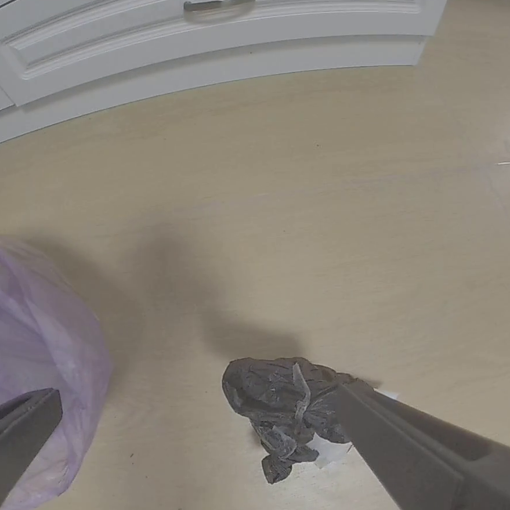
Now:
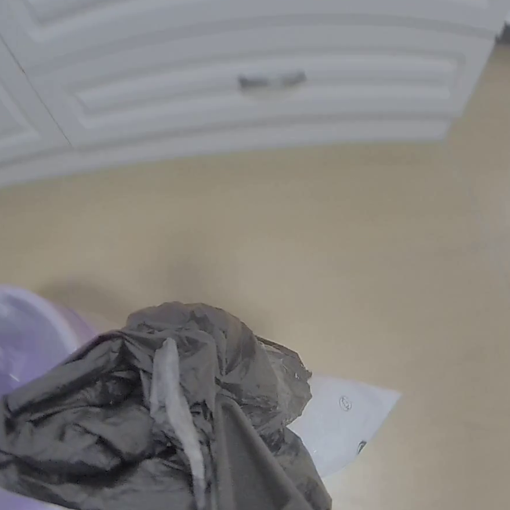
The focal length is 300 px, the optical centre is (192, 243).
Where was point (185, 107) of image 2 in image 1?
[130, 45]
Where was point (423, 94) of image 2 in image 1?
[391, 13]
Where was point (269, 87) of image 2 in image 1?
[219, 10]
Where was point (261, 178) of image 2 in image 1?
[223, 116]
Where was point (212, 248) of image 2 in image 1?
[171, 193]
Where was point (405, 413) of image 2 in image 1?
[408, 359]
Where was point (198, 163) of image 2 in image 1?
[153, 109]
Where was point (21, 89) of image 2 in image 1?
out of view
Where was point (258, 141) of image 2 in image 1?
[216, 78]
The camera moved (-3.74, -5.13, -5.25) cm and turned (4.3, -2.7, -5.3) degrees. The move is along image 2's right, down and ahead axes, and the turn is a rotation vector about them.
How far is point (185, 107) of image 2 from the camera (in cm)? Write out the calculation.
Match in image 1: (130, 45)
Lens distortion: too large to triangulate
Depth by eye ~ 50.2 cm
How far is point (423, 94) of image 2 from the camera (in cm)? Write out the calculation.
Match in image 1: (391, 13)
Lens distortion: too large to triangulate
Depth by eye ~ 42.9 cm
